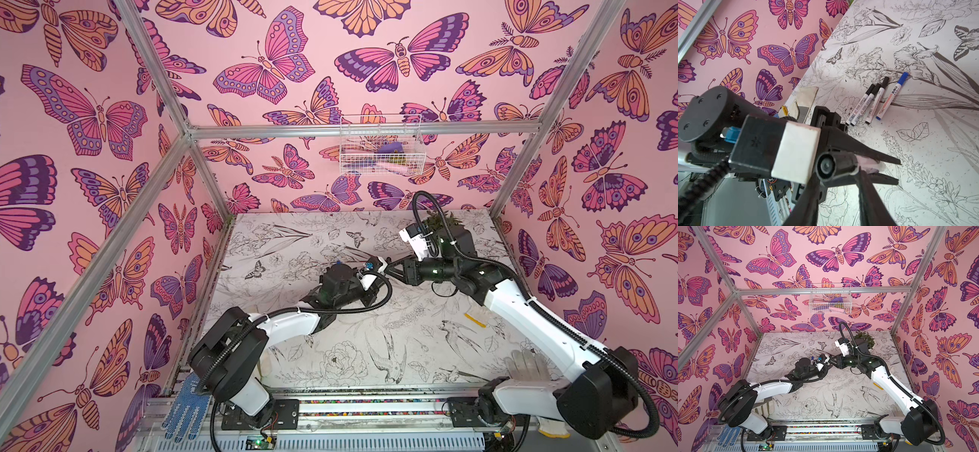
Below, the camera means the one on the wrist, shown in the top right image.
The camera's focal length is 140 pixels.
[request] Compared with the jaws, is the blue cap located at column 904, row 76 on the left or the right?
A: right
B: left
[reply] A: right
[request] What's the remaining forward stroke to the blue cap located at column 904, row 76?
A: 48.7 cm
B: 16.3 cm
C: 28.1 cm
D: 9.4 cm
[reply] C: 28.1 cm
